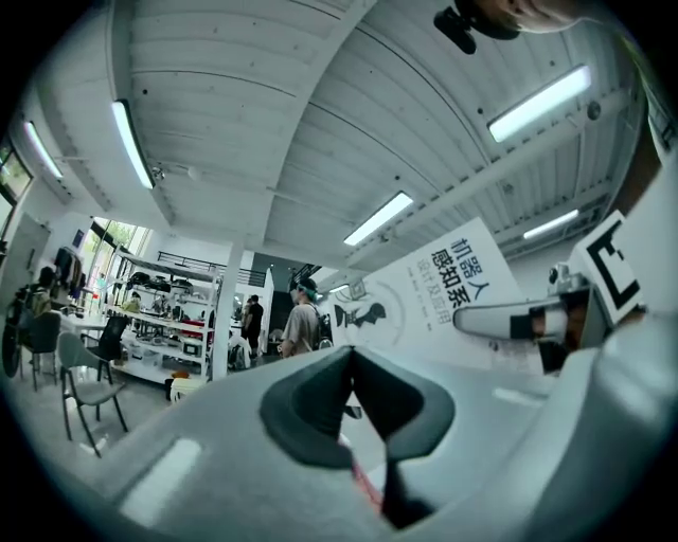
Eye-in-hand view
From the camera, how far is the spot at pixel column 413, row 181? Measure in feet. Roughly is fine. ~6 feet.
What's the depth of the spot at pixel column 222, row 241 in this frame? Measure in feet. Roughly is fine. ~9 feet.
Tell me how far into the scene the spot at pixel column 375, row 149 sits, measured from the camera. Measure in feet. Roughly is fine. ~5 feet.
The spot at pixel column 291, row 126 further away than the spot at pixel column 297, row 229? No.
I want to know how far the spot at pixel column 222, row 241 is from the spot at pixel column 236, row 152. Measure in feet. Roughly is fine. ~6 feet.
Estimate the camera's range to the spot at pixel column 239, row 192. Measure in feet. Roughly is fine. ~6 feet.
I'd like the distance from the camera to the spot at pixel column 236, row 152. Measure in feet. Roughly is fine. ~4 feet.
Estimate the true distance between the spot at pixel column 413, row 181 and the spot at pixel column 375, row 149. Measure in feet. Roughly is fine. ~2 feet.
